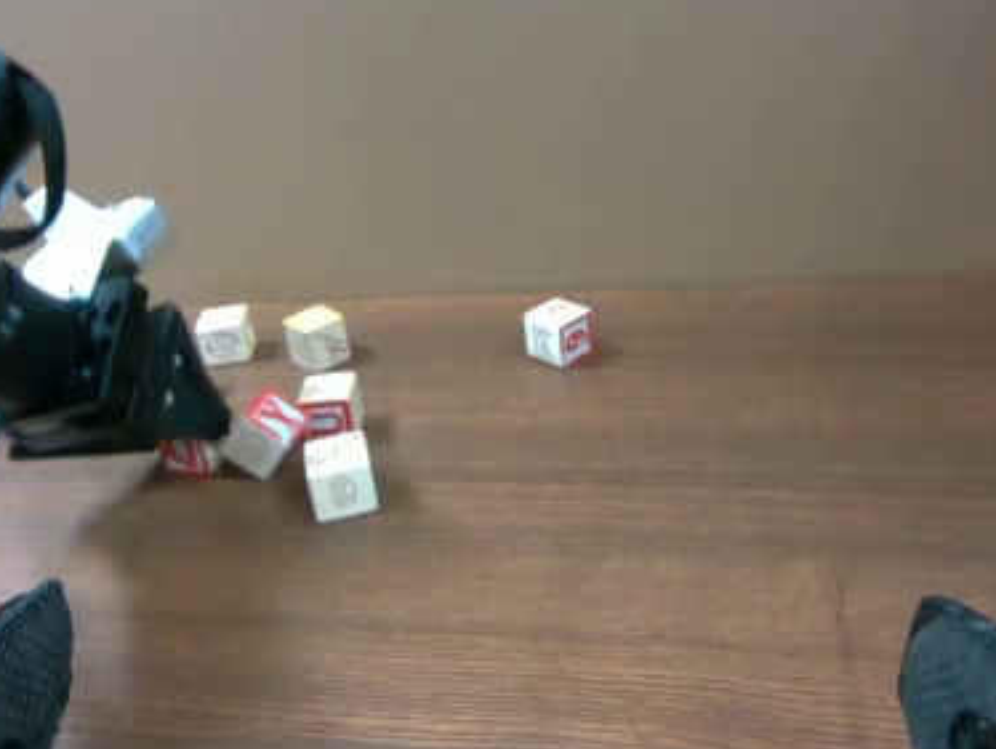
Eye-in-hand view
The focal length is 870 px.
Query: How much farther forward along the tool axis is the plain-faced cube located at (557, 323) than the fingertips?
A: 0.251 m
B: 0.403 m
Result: B
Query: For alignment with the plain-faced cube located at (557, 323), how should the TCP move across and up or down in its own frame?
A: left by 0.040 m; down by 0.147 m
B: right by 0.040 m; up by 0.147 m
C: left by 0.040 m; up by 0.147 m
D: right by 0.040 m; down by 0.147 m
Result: D
